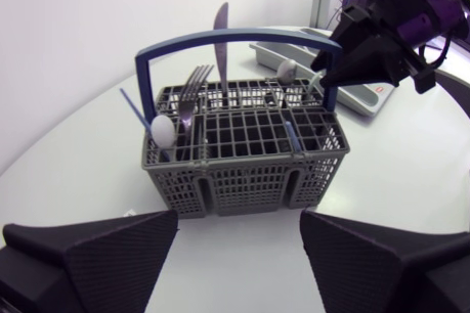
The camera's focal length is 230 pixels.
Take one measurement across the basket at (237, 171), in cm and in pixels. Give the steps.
Real size ≈ 17.8 cm
Edge pixels: (239, 80), (250, 211)
Size in pixels = √((250 − 239)² + (211 − 80)²) = 131 px
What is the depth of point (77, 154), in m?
0.379
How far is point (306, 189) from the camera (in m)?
0.280
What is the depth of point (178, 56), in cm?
63.9
